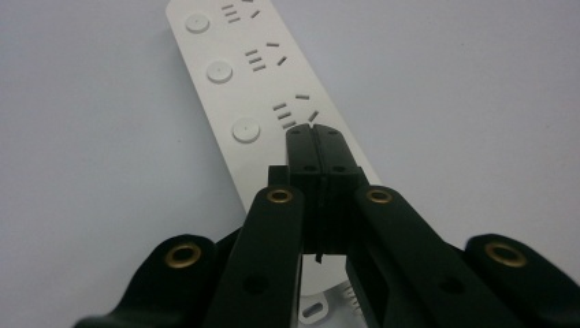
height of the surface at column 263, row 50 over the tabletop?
0.032 m.
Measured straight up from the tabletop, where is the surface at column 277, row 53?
0.032 m.
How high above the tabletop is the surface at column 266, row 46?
0.032 m.
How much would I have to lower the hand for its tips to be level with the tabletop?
0.069 m.
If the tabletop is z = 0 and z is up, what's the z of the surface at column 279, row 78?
0.032 m.
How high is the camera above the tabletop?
0.172 m.
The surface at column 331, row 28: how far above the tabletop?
0.000 m.
